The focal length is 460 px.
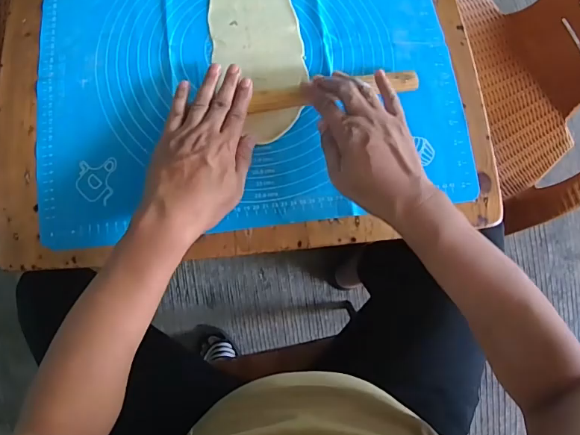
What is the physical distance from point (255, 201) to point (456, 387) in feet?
1.083

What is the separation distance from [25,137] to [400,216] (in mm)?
405

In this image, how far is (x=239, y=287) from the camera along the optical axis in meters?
1.054

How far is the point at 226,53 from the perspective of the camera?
0.486 meters

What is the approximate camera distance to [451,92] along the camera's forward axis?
520 mm

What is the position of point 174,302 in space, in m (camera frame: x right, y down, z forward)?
(-0.266, 0.198, 1.030)

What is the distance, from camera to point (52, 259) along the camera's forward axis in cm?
43.8

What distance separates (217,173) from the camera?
0.406 m

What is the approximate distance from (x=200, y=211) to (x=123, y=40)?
0.241 m

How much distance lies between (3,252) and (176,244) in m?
0.224

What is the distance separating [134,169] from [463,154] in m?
0.372

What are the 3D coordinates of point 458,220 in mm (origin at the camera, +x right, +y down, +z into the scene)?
(149, 3, 388)

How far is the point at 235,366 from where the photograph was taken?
1.969 feet

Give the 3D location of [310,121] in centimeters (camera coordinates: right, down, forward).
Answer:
(2.2, -10.3, 48.5)

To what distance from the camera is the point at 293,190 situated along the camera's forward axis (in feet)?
1.574

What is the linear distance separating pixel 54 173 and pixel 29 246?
8.5 cm

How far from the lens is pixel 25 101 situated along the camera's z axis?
1.478 feet

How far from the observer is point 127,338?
36.6 centimetres
